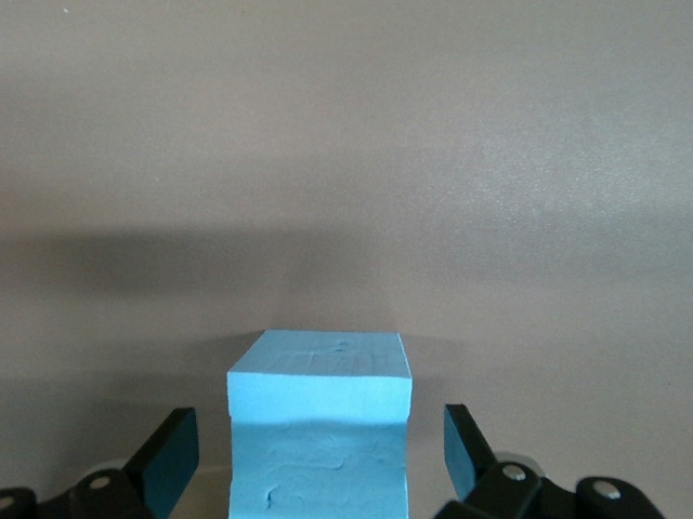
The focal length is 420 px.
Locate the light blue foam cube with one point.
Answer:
(319, 426)

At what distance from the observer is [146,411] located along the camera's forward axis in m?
0.199

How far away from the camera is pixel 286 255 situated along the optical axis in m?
0.190

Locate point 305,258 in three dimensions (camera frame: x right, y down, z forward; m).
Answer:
(-0.019, -0.001, 0.190)

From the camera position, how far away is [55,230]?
193 mm

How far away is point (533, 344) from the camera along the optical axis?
0.620 ft

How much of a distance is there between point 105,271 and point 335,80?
0.449 feet

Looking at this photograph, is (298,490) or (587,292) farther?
(587,292)

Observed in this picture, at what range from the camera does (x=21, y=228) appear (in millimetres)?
194

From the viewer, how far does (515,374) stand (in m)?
0.191

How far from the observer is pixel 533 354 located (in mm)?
189

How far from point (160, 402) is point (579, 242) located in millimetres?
207

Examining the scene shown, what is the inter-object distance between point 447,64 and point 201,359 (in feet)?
0.567

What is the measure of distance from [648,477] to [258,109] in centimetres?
24.5

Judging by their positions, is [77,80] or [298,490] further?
[77,80]

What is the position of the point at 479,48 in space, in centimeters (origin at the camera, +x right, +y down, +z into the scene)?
(5.6, -9.2, 17.9)

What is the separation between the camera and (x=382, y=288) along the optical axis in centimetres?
18.9
